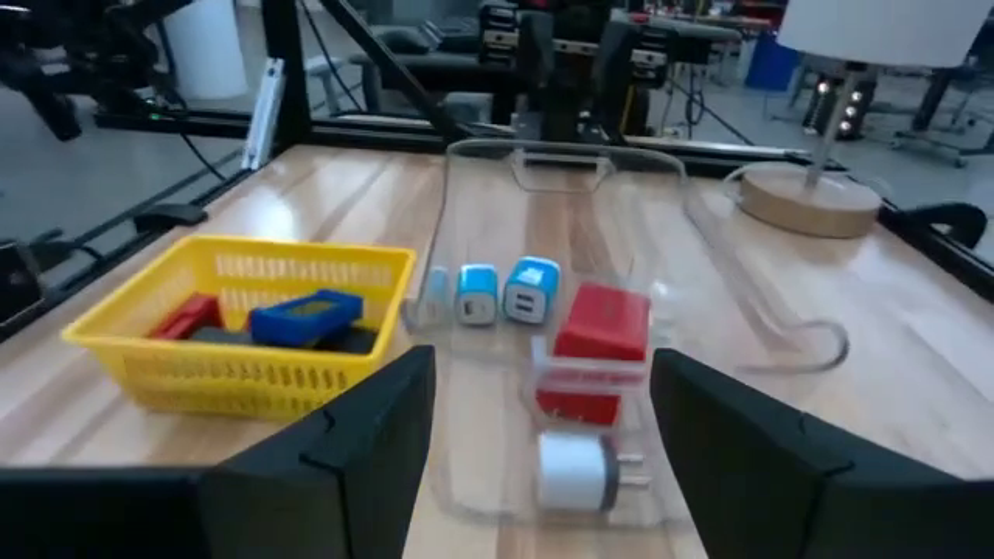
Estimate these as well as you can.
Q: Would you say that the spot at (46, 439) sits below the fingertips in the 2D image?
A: yep
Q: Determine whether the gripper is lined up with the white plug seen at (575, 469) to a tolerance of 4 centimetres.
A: nope
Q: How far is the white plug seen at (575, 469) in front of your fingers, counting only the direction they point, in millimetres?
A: around 80 millimetres
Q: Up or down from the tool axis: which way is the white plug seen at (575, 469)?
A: down
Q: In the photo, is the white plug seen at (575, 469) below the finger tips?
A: yep
